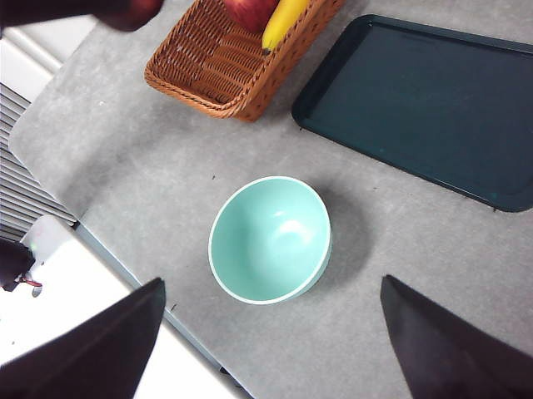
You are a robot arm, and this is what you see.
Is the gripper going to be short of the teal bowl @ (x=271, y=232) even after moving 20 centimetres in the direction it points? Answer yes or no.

Yes

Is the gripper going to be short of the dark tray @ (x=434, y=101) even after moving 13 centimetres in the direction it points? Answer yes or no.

Yes

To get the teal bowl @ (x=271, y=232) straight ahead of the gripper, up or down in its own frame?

Shift down.

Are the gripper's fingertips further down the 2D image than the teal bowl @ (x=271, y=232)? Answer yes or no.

Yes.

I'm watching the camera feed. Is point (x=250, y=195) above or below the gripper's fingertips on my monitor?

Point (x=250, y=195) appears above the gripper's fingertips in the image.

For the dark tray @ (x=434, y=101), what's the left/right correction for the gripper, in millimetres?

I'd say 161 millimetres right.

